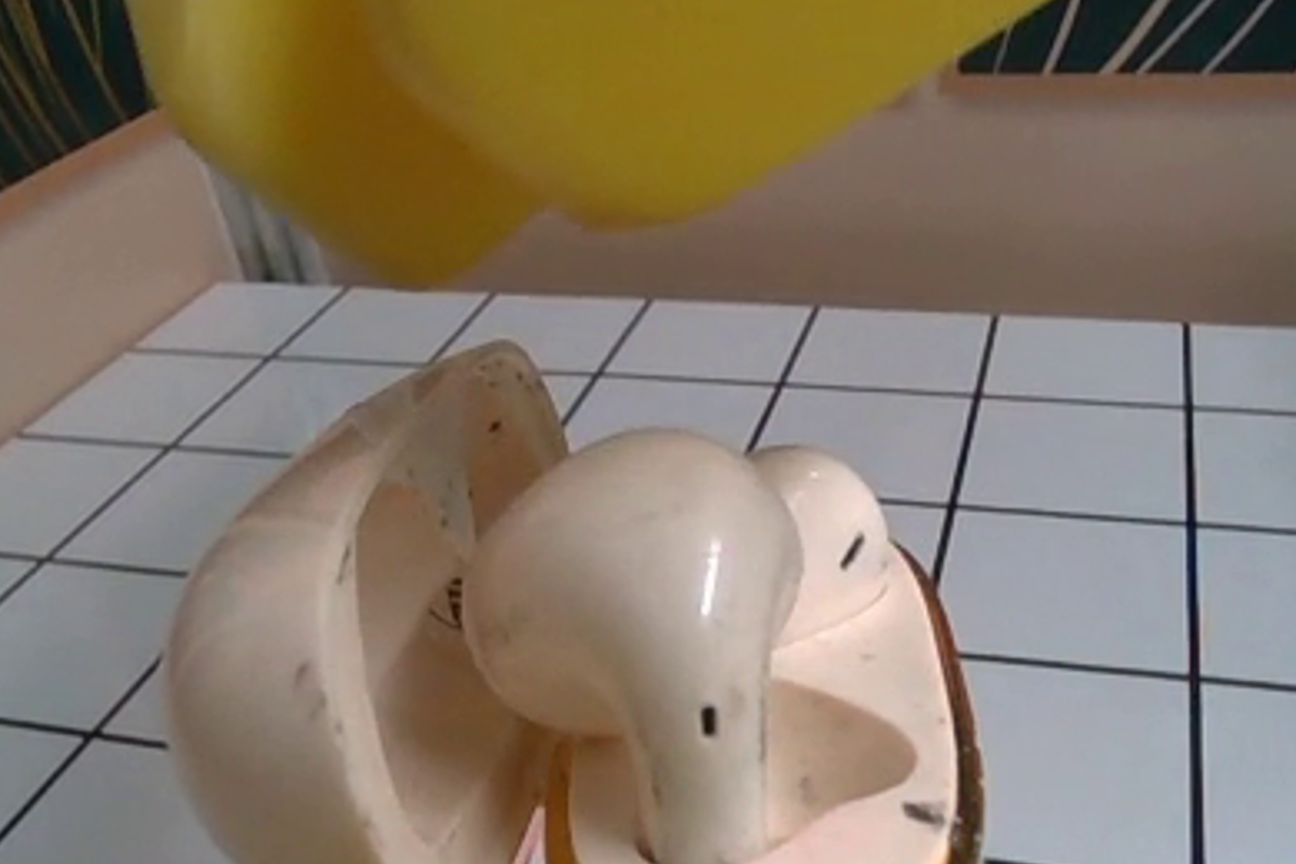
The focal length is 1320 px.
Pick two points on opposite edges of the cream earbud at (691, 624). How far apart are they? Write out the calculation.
Physical span ≈ 1.6 cm
Endpoints: (575, 736), (796, 525)
Apparent span = √((796 − 575)² + (736 − 525)²) = 306 px
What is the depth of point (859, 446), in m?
0.621
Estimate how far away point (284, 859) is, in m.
0.069
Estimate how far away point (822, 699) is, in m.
0.069
